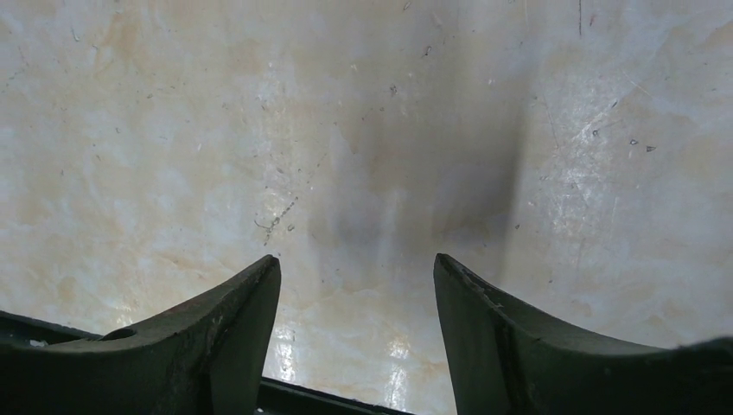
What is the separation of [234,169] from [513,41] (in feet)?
0.419

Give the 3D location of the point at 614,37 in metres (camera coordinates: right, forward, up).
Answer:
(0.080, 0.119, 0.056)

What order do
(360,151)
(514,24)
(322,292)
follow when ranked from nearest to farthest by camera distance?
(514,24) < (360,151) < (322,292)

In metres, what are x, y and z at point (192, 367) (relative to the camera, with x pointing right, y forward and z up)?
(-0.034, 0.073, -0.031)

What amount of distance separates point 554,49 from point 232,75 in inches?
4.98

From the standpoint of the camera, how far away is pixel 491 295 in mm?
100

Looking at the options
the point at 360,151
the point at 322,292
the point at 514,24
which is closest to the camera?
the point at 514,24

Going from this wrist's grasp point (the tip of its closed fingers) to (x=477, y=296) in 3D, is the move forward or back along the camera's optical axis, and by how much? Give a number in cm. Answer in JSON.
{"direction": "back", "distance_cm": 5.0}

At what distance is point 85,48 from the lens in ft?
0.585

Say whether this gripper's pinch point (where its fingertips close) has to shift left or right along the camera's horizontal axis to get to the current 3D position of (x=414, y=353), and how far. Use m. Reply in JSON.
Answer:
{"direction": "right", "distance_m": 0.027}

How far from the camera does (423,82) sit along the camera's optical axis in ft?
0.459

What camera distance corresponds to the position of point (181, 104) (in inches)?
6.78

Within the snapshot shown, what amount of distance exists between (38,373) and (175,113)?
156 mm

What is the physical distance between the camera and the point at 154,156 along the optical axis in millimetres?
186

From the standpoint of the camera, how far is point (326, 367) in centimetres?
19.5

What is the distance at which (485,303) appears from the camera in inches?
3.69

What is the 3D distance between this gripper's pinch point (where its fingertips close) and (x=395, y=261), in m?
0.024

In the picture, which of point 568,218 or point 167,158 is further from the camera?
point 167,158

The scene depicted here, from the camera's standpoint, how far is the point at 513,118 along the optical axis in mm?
135

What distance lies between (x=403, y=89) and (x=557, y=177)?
2.60 inches

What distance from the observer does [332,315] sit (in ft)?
0.604

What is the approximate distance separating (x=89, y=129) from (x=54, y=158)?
35 millimetres

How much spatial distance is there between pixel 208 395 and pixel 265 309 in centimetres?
4.6

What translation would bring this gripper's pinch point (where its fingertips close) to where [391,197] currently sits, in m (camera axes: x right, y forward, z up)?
(0.014, 0.008, 0.026)

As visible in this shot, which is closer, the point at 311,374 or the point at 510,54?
the point at 510,54

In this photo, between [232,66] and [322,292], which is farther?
[322,292]

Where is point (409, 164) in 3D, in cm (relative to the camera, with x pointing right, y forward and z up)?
(1.7, 15.1, 1.8)
